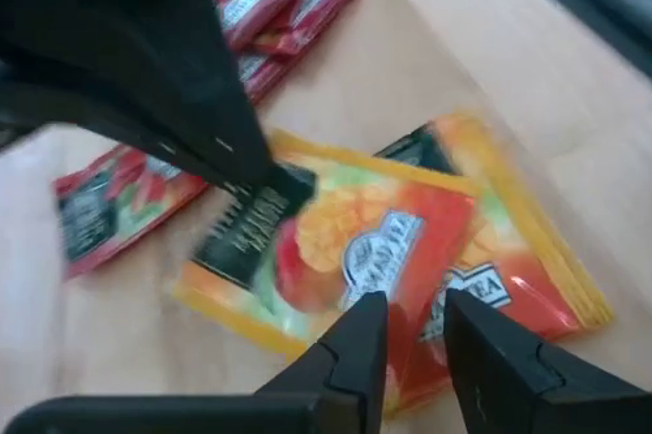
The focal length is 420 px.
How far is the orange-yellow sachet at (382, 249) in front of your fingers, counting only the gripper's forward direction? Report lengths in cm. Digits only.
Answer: 1.3
